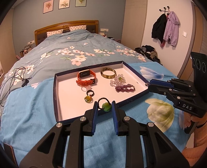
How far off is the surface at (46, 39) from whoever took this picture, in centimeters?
Approximately 122.9 centimeters.
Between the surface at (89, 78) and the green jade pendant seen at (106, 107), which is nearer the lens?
The green jade pendant seen at (106, 107).
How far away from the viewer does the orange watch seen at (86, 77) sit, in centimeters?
Approximately 28.9 centimeters.
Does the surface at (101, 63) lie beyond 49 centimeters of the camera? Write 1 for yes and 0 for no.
0
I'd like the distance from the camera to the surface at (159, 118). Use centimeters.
Approximately 17.6 centimeters.
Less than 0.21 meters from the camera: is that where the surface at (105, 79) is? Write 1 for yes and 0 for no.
0
